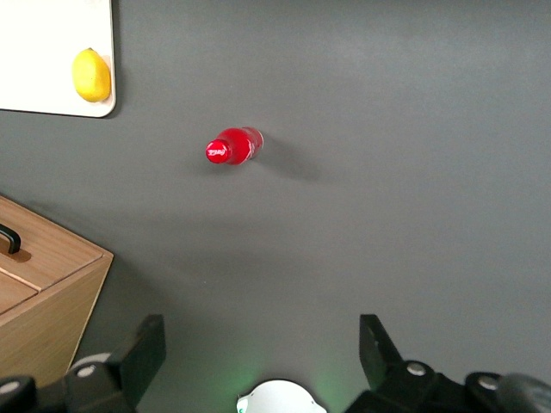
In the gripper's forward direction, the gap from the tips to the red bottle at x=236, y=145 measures 283 mm.
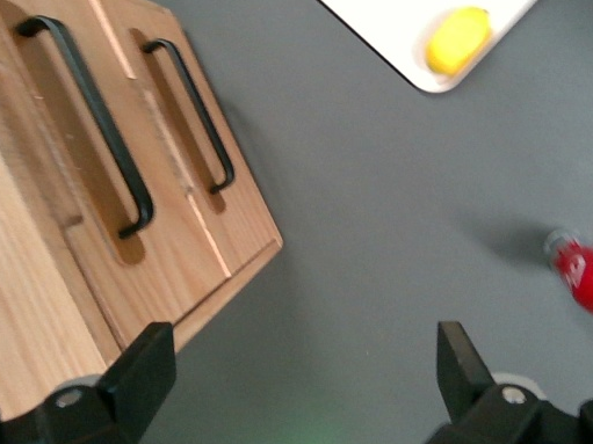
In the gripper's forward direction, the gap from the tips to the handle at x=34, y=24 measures 173 mm.
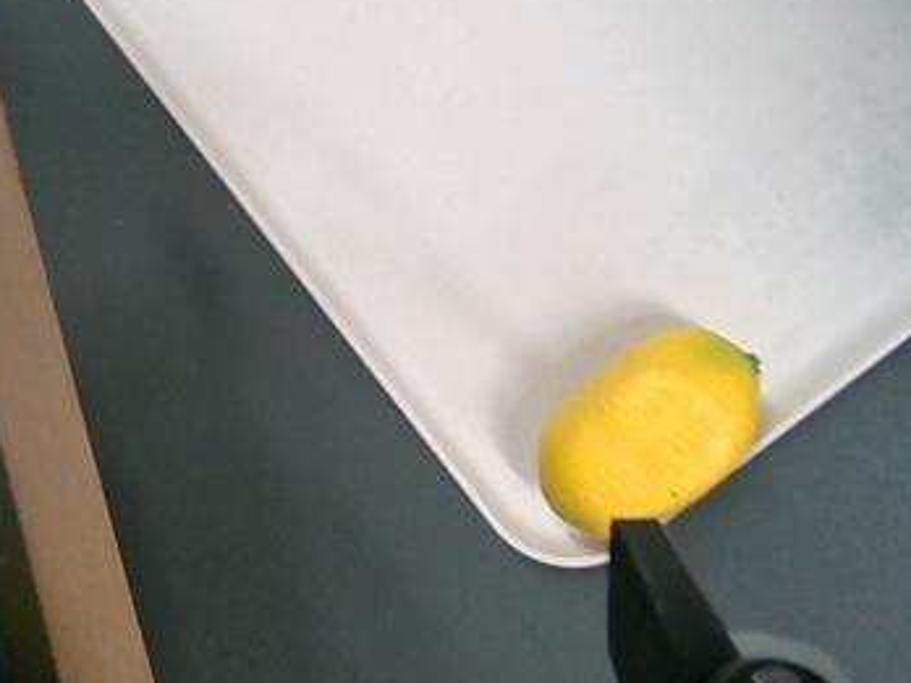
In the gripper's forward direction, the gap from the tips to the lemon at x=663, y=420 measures 164 mm.
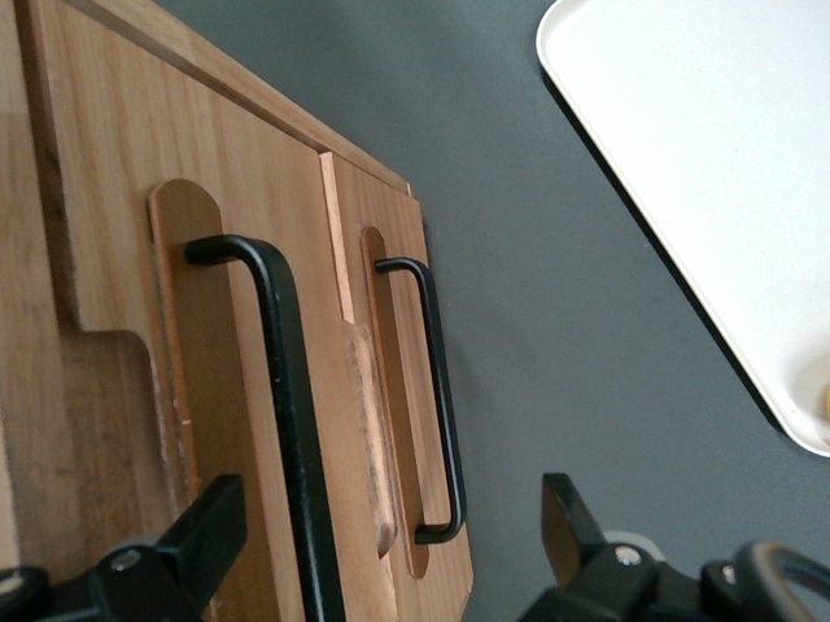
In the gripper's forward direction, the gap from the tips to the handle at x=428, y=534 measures 126 mm.
